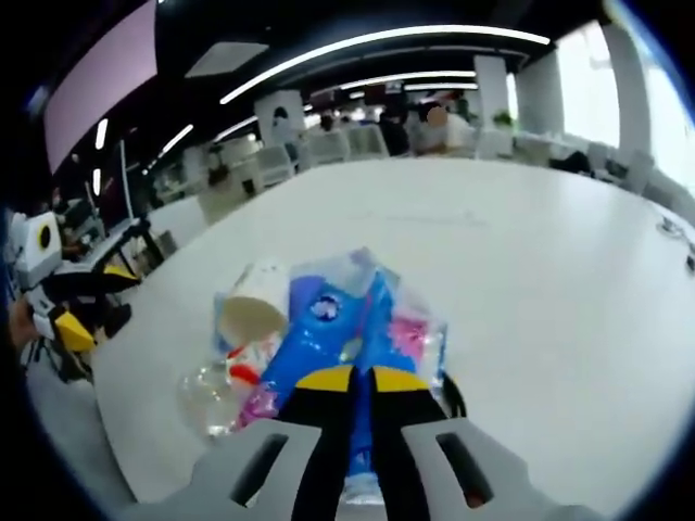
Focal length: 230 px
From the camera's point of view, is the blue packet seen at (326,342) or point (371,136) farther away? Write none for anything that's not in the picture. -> Point (371,136).
